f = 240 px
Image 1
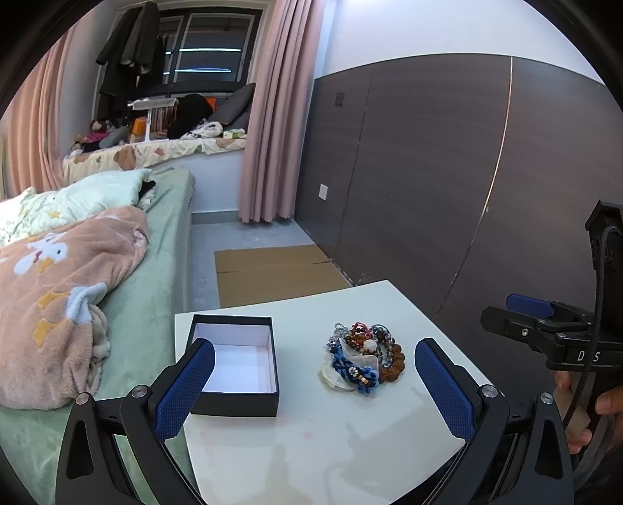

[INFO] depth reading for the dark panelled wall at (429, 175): 0.74 m
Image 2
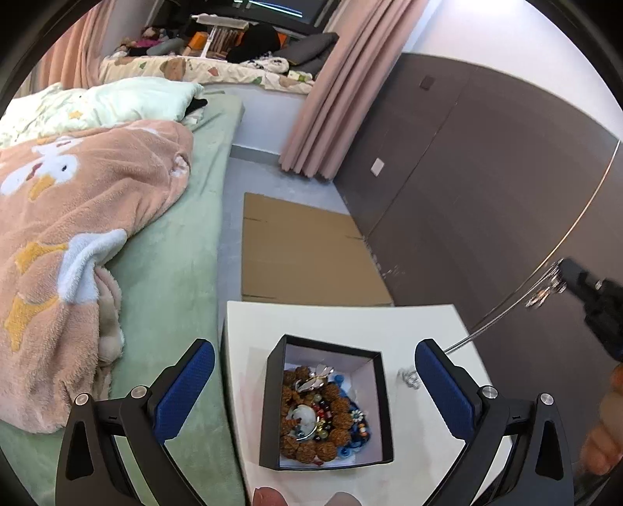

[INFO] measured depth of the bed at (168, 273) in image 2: 0.25 m
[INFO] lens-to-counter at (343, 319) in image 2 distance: 0.31 m
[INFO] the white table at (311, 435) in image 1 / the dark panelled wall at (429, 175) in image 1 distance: 0.85 m
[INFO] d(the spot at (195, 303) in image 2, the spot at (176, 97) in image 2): 0.61 m
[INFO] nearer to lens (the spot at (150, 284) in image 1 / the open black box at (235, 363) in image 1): the open black box at (235, 363) in image 1
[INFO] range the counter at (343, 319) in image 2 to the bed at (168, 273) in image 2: 0.23 m
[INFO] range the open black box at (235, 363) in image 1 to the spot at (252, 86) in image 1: 1.99 m
